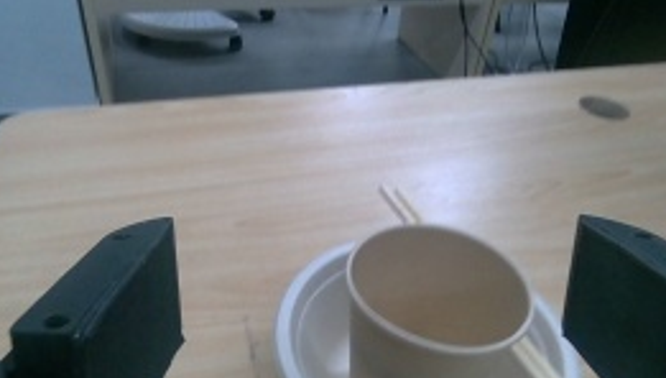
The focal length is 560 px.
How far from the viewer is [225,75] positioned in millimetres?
1899

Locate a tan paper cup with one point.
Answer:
[432,328]

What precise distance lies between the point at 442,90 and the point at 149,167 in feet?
1.00

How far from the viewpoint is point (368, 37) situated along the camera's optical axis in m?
2.35

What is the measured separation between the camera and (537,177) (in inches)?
17.88

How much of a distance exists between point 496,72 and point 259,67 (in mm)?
882

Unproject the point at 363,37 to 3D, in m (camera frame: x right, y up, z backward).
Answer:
(0.124, 0.627, -2.342)

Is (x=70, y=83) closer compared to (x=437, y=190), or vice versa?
(x=437, y=190)

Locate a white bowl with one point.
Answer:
(312,356)

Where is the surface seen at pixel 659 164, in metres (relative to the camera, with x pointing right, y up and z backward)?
(0.284, 0.021, -0.490)

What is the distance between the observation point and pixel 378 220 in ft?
1.28

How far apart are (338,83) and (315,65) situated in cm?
15.6

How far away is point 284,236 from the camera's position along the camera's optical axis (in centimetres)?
36.6

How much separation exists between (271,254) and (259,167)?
0.322ft

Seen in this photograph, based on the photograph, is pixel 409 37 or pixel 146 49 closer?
pixel 146 49

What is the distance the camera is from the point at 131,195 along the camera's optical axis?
38.7 centimetres

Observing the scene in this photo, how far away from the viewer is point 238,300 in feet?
1.04

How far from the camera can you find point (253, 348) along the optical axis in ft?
0.95

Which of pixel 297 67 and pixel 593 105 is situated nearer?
pixel 593 105
